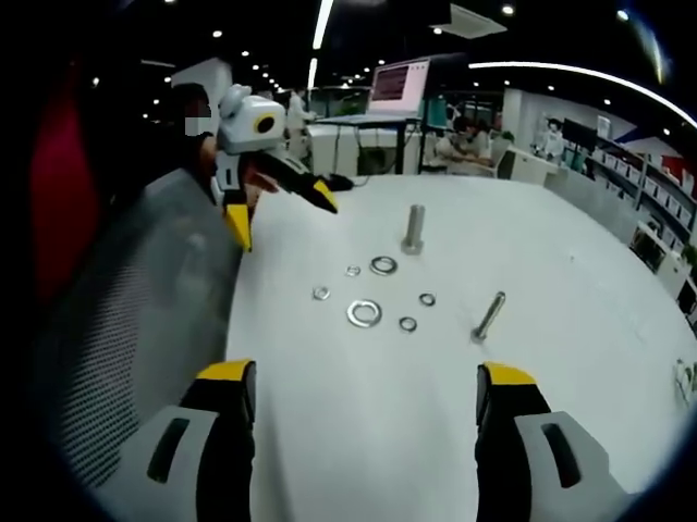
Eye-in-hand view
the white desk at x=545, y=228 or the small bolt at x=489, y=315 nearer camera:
the small bolt
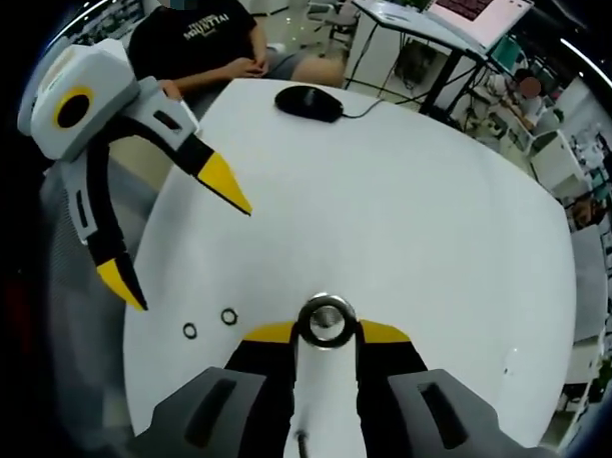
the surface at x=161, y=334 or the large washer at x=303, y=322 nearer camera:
the large washer at x=303, y=322
